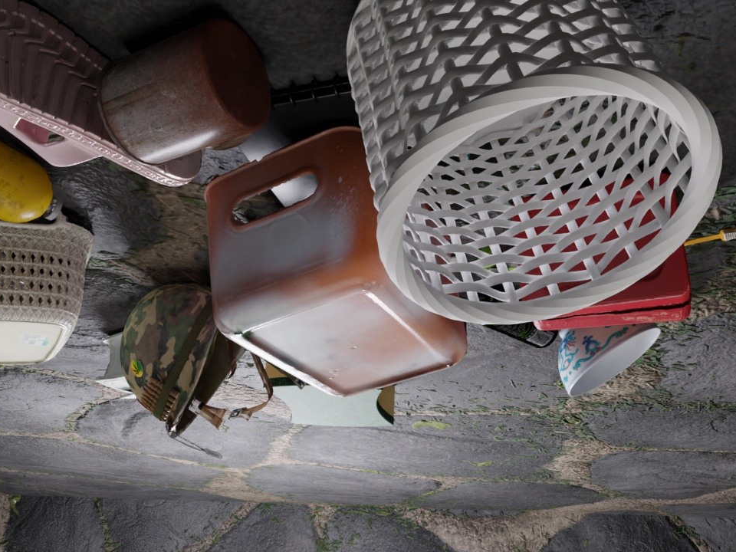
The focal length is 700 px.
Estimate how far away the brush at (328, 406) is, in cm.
123.2
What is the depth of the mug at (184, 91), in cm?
56.6
